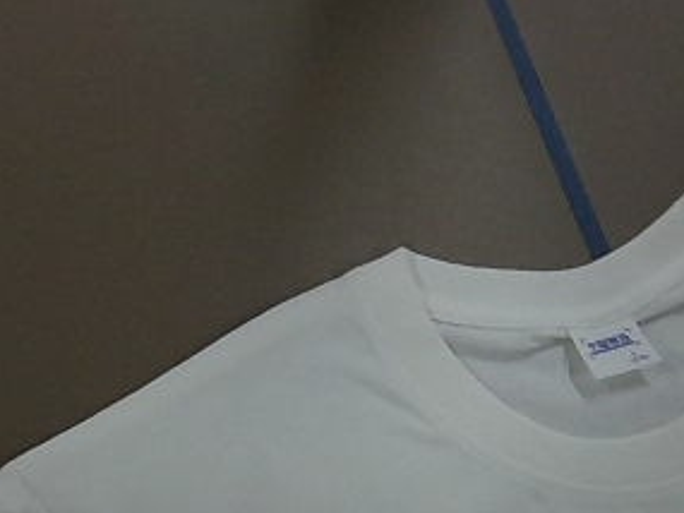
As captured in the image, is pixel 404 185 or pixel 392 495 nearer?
pixel 392 495

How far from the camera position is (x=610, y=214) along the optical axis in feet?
1.61

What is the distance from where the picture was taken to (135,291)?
42.4 cm

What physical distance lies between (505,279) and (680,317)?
7.5 cm

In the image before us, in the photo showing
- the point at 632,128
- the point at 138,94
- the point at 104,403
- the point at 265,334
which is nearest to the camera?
the point at 104,403

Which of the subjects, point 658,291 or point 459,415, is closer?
point 459,415

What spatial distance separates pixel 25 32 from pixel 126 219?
0.10 meters

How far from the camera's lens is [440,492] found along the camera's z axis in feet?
1.34

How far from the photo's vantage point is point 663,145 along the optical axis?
51.5 centimetres

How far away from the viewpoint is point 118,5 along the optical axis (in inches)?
19.26

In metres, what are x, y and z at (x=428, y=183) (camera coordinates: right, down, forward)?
(0.036, -0.030, 0.478)

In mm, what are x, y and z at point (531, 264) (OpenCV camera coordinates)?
(78, 4, 469)

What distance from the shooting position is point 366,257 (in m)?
0.45

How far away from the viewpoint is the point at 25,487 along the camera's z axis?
375mm

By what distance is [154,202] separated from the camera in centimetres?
44.5

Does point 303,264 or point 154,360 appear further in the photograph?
point 303,264

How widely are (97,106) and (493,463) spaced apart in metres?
0.21

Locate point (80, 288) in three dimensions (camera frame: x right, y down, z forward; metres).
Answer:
(-0.100, 0.012, 0.420)

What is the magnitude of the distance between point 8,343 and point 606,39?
1.015ft

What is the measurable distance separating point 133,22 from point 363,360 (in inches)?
7.13

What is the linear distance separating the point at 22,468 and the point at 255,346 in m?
0.10

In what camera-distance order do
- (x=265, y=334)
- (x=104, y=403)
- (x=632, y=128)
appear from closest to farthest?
(x=104, y=403), (x=265, y=334), (x=632, y=128)

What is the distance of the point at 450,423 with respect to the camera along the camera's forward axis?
424mm
